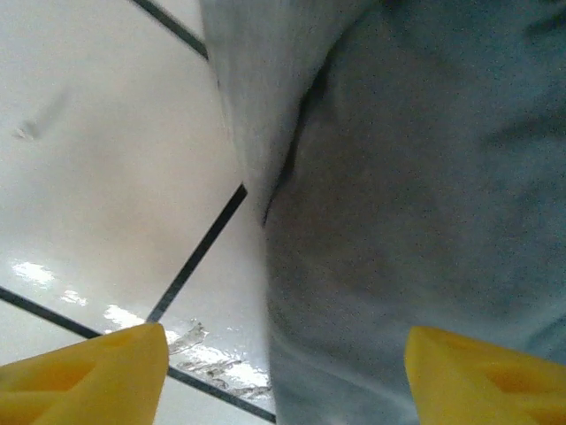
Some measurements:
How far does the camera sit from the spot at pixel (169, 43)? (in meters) 0.106 meters.
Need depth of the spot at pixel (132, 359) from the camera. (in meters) 0.074 meters.
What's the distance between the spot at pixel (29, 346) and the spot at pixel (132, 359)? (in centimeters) 6.8 centimeters.
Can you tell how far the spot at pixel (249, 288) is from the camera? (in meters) 0.128 meters.
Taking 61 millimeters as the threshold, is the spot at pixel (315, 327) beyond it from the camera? Yes.
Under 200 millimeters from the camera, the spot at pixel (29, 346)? Yes.
